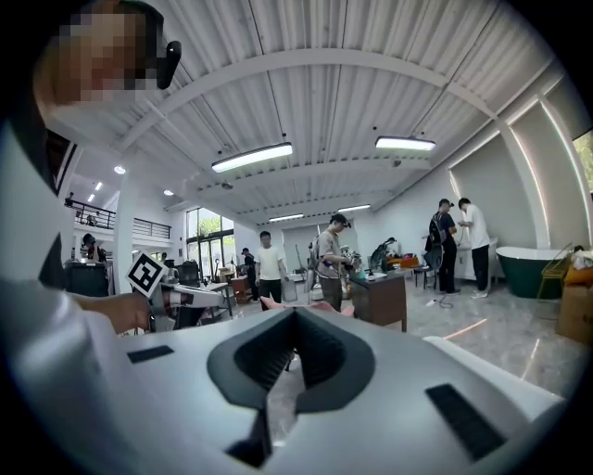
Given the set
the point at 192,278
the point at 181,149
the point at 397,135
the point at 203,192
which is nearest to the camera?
the point at 181,149

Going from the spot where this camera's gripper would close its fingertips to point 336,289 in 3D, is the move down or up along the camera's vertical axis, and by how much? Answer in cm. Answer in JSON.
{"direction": "down", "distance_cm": 62.2}

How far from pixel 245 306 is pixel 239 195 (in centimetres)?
293.5

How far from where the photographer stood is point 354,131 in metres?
1.798

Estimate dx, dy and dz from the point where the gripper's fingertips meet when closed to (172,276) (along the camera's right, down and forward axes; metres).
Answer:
(-0.264, 0.029, 0.126)

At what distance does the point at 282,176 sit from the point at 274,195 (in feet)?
3.477

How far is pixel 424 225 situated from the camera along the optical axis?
3222 mm

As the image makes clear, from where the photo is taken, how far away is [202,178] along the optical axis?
2310 millimetres

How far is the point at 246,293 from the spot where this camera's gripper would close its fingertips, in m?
4.422

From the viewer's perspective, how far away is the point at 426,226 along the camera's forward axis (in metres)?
3.166

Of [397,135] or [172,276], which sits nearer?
[172,276]

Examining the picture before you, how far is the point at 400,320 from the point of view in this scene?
1.312 m

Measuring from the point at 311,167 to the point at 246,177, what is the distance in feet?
4.353

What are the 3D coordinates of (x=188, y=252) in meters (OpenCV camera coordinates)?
(-3.863, 0.497, 4.098)

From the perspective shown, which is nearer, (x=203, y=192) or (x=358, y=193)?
(x=203, y=192)

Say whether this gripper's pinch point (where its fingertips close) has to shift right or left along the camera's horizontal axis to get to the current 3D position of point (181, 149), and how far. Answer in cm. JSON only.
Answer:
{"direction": "left", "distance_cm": 176.5}

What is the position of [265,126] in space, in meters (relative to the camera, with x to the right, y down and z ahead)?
(-0.463, -1.503, 1.560)

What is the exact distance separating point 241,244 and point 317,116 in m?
4.082

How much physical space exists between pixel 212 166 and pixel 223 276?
12.491 ft

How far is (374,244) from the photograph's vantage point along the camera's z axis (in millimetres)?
4565

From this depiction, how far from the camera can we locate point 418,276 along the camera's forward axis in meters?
3.146

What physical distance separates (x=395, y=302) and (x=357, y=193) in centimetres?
378.8

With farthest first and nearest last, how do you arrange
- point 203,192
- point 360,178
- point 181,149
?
point 360,178 → point 203,192 → point 181,149

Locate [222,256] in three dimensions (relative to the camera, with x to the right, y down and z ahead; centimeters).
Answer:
(-257.5, 60.3, 431.3)

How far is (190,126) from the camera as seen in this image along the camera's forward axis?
47.83 inches

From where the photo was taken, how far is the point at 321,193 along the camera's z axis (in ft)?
13.162

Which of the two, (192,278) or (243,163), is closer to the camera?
(243,163)
